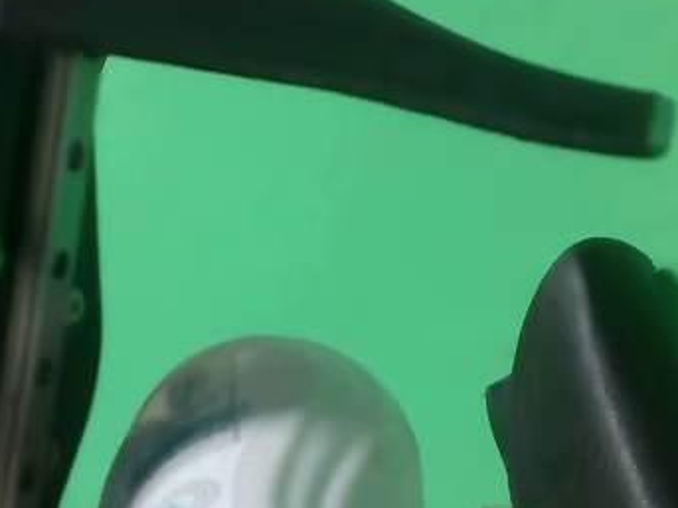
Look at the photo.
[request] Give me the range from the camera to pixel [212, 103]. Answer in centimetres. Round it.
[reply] About 58 centimetres
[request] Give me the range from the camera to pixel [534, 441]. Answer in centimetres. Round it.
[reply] About 37 centimetres
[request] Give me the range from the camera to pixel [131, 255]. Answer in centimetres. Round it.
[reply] About 59 centimetres
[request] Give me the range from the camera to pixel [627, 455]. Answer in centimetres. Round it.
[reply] About 34 centimetres
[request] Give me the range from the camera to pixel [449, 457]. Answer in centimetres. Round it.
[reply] About 41 centimetres
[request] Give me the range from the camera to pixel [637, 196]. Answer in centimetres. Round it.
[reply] About 39 centimetres
